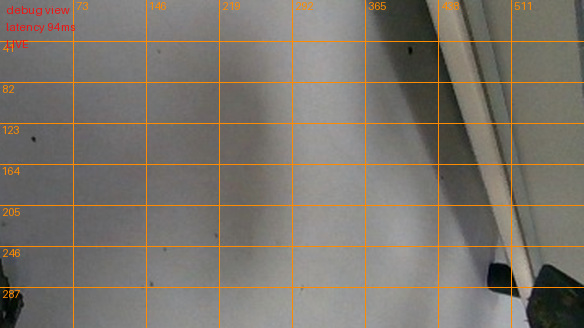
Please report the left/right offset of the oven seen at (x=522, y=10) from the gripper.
Right by 7.8 cm
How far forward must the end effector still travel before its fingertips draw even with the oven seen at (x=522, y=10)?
9.3 cm
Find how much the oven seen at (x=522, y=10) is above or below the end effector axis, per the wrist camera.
Up by 1.6 cm
